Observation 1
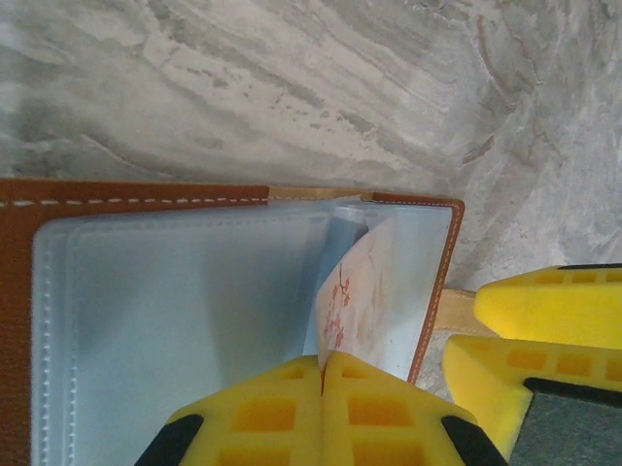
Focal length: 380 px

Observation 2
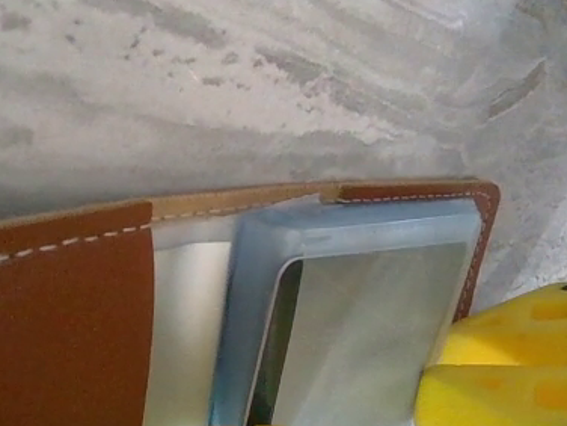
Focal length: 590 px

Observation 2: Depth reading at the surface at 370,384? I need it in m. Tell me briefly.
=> It's roughly 0.112 metres from the lens.
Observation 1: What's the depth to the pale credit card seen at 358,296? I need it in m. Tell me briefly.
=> 0.108 metres or so.
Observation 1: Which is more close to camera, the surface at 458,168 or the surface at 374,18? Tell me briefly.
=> The surface at 374,18 is closer to the camera.
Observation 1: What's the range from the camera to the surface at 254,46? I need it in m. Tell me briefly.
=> It's 0.081 metres away.
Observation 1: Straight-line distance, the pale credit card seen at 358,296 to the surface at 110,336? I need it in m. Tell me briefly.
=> About 0.062 metres apart.
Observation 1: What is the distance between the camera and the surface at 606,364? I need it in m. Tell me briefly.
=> Its depth is about 0.098 metres.
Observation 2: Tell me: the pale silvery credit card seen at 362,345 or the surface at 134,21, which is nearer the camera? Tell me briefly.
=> It's the surface at 134,21.
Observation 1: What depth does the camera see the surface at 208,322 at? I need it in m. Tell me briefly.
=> 0.090 metres or so.
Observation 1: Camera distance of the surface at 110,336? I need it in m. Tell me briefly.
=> Maybe 0.075 metres.
